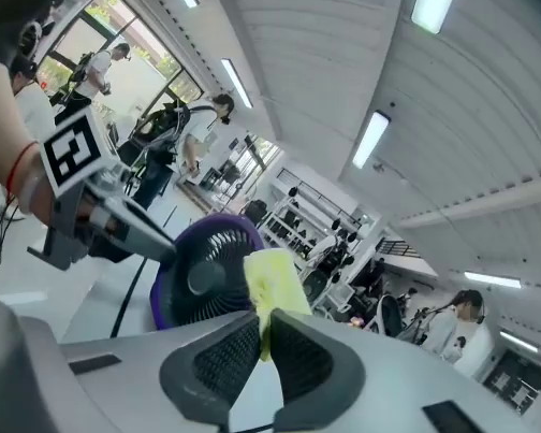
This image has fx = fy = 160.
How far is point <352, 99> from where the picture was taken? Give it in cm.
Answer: 180.2 cm
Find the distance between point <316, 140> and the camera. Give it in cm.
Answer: 327.2 cm
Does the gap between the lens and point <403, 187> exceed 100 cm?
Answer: Yes
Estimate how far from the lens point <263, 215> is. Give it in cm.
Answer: 403.4 cm
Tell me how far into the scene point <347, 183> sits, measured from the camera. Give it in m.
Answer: 3.737 m
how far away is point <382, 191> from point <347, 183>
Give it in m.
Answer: 0.886 m
